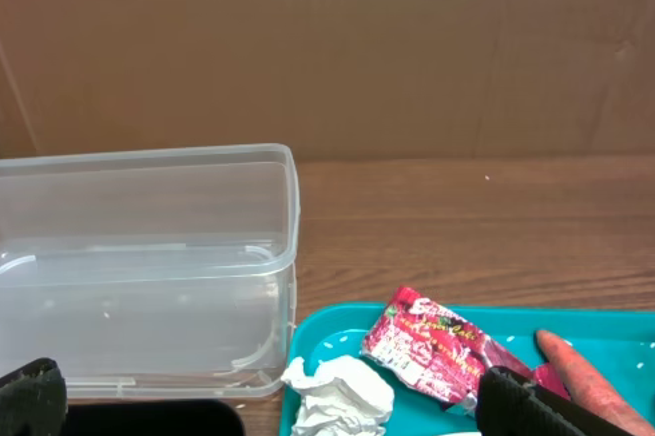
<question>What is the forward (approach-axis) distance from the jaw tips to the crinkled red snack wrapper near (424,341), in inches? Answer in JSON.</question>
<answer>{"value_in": 6.2}</answer>
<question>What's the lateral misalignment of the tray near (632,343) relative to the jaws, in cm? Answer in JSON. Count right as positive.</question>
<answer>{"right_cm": 25.4}</answer>
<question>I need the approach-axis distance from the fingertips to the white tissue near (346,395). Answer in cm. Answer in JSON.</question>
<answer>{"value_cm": 10.9}</answer>
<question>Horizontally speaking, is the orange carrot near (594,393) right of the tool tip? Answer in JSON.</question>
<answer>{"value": true}</answer>
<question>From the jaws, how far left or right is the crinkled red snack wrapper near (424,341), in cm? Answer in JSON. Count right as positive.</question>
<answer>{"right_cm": 10.3}</answer>
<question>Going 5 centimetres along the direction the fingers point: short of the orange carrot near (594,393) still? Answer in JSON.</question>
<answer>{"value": true}</answer>
